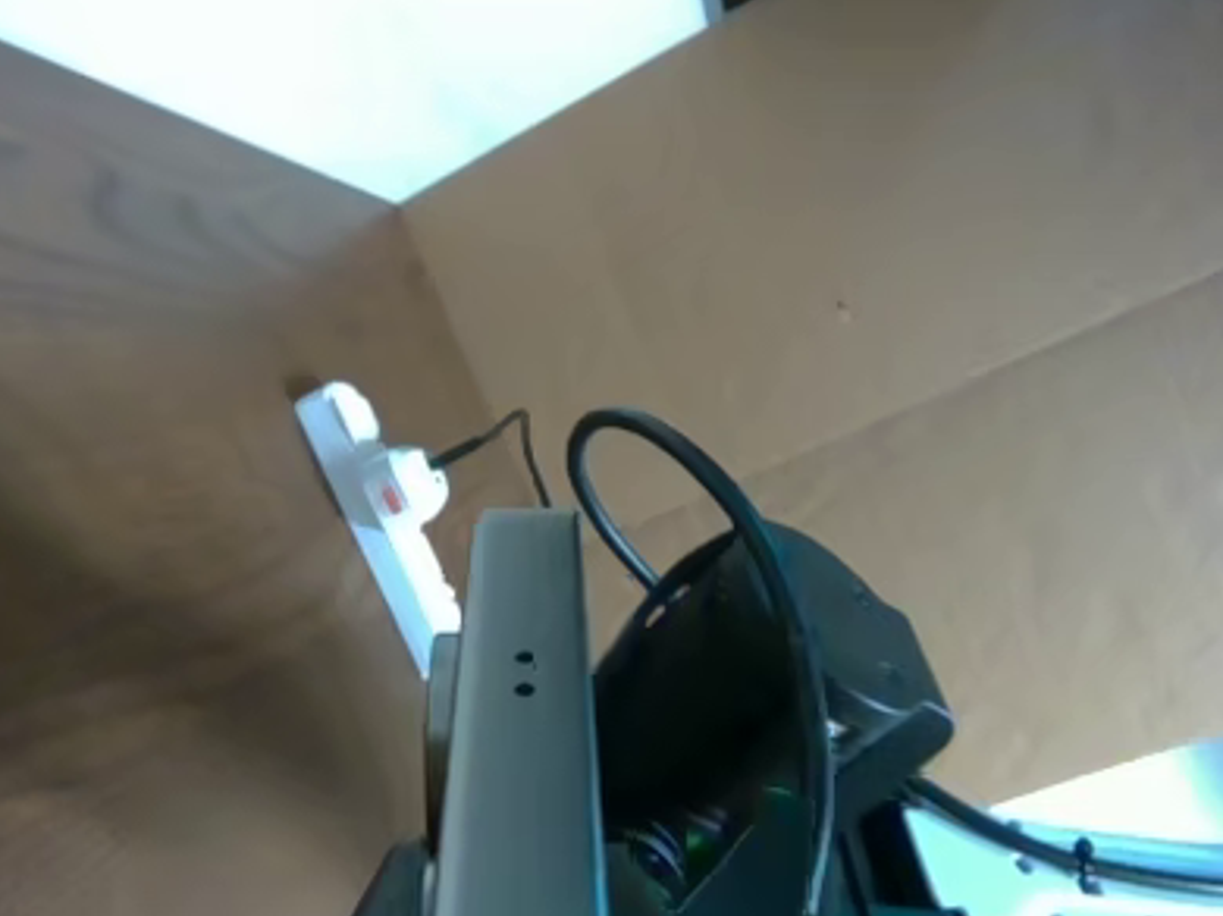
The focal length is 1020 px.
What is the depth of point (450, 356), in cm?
104.4
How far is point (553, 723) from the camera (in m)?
0.09
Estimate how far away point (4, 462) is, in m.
0.41
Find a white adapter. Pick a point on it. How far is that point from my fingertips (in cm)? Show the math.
Where the fingertips would meet: at (531, 901), depth: about 9.5 cm
White adapter: at (390, 490), depth: about 65.9 cm
Ahead = object depth - fingertip depth = 65.9 - 9.5 = 56.4 cm
Right of the fingertips: about -9.7 cm
Down from the fingertips: about -6.5 cm
Distance = sqrt(ahead^2 + right^2 + down^2) = sqrt(56.4^2 + (-9.7)^2 + (-6.5)^2) = 57.6 cm
